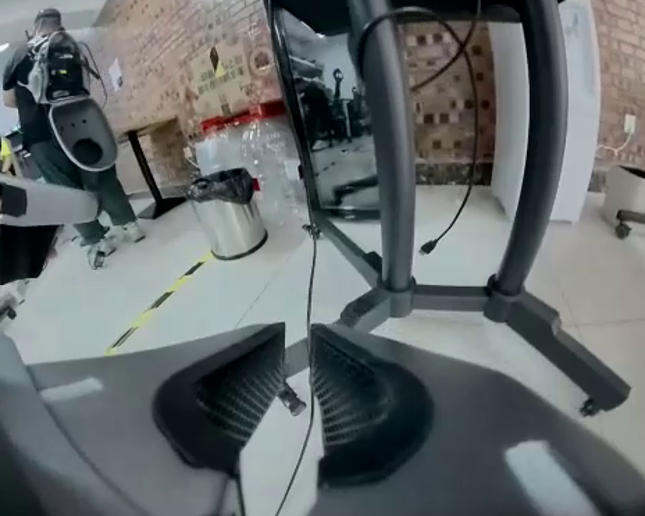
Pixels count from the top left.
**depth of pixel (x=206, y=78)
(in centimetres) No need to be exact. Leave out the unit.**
58

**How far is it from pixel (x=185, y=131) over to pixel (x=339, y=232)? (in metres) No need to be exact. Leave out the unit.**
1.58

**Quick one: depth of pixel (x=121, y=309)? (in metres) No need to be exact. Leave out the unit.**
0.55

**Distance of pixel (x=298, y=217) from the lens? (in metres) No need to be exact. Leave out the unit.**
0.87

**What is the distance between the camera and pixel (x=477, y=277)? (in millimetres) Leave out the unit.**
473

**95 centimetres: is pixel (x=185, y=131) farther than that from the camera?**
Yes.

